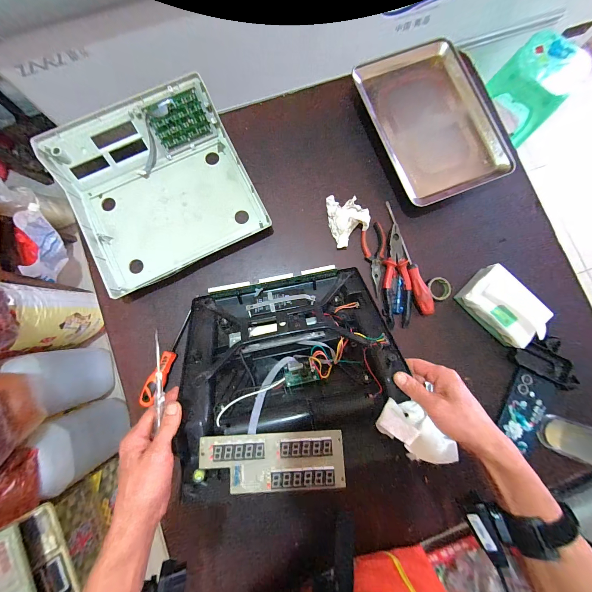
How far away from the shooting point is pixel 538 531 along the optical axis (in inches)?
11.31

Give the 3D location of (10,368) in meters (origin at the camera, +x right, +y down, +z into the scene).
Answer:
(-0.896, 0.229, 0.839)

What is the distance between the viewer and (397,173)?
0.538 meters

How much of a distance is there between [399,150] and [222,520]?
0.835m

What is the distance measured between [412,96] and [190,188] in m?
0.528

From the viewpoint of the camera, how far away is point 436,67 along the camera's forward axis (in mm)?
590

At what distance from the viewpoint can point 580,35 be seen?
1.239 m

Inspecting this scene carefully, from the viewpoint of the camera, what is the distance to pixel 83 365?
1091 millimetres

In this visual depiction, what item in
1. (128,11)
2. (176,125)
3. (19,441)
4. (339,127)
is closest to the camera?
(176,125)

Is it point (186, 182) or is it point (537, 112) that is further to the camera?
point (537, 112)

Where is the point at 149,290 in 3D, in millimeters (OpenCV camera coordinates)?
(-296, -12, 541)

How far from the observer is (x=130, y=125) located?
0.541 meters

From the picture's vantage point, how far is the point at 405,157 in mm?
581

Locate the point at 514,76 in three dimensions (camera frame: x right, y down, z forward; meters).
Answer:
(0.854, -0.857, 1.044)

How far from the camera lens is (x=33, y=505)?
75.6cm

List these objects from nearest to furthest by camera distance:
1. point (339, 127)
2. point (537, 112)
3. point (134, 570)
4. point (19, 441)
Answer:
point (134, 570), point (339, 127), point (19, 441), point (537, 112)

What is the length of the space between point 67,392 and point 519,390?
1.412 metres

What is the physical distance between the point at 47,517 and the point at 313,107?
1.303m

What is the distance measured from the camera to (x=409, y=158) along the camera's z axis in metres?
0.580

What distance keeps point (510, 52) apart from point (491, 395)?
5.000 feet

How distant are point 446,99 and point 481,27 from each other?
3.344 ft

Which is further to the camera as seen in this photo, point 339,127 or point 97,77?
point 97,77
